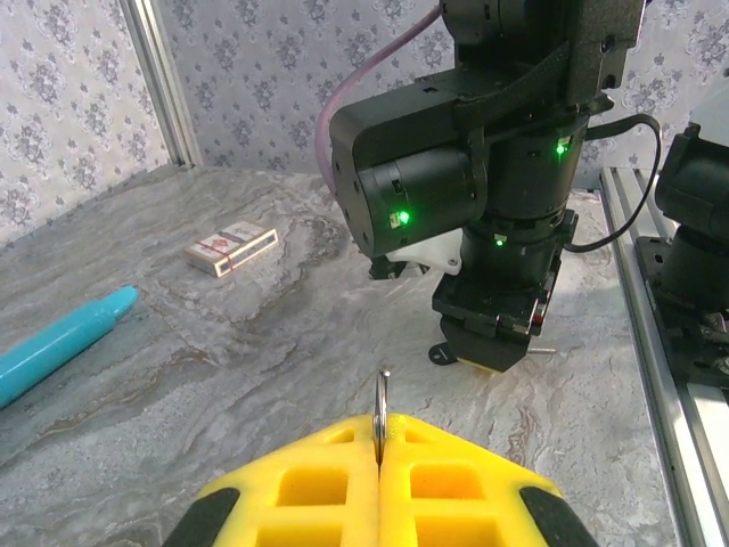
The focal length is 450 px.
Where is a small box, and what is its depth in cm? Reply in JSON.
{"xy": [244, 239], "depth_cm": 50.0}
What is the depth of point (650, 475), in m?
0.267
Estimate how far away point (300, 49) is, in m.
0.685
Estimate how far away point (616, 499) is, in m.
0.257
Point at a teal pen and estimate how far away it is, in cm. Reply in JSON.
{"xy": [59, 342], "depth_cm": 36.8}
